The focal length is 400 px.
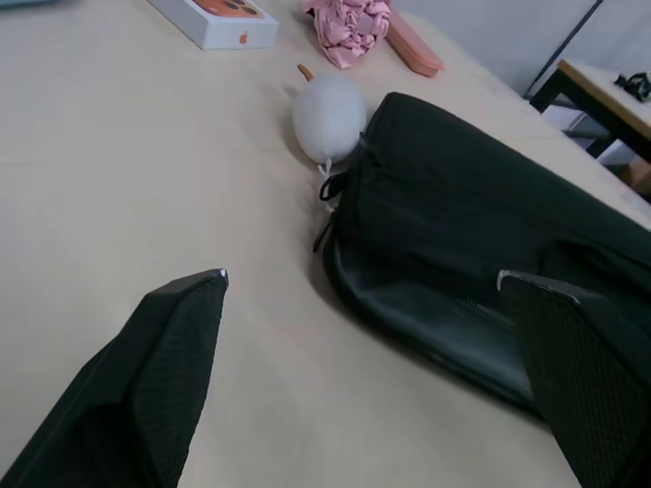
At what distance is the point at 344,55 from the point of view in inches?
19.47

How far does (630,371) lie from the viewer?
60 millimetres

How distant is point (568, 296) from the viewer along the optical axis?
0.250ft

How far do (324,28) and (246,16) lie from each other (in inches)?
4.43

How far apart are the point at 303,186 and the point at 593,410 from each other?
253 mm

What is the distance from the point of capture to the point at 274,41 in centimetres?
47.0

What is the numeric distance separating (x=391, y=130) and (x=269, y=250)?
15.9 centimetres

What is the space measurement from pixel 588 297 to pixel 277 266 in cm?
18.2

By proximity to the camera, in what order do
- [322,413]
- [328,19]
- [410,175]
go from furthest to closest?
[328,19] → [410,175] → [322,413]

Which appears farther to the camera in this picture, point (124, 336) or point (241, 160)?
point (241, 160)

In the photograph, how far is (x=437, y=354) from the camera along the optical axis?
22.8 cm

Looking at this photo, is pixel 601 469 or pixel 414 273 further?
pixel 414 273

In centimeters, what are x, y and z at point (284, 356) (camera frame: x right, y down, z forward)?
(-2.1, 5.7, 20.0)

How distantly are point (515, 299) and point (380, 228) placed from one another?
5.78 inches

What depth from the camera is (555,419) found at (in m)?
0.078

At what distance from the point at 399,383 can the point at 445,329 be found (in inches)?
1.73

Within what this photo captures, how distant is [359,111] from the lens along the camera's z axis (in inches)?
12.79

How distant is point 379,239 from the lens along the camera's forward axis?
0.232 m

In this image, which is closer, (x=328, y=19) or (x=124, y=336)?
(x=124, y=336)

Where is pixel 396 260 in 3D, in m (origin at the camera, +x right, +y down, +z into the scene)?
(0.040, 0.010, 0.229)

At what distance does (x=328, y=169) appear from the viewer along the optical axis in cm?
31.8

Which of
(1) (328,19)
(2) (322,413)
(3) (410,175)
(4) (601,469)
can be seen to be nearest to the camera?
(4) (601,469)

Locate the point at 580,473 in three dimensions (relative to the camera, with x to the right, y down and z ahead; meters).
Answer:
(0.045, 0.041, 0.070)
